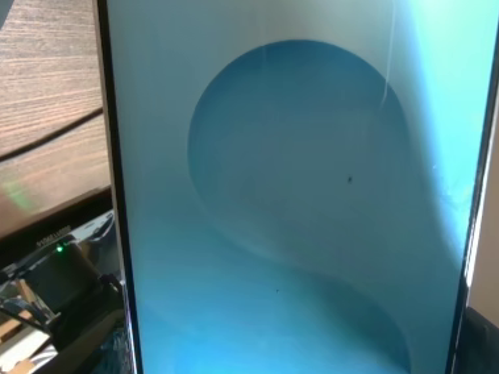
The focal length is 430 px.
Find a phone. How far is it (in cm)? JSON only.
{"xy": [302, 55], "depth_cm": 7.1}
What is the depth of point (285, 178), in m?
0.078
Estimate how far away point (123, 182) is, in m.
0.080
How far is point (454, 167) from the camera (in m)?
0.078
